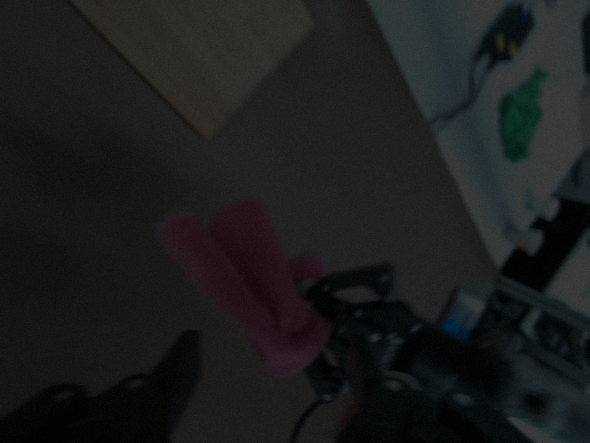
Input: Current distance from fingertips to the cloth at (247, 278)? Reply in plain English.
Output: Around 7.0 centimetres, I'd say.
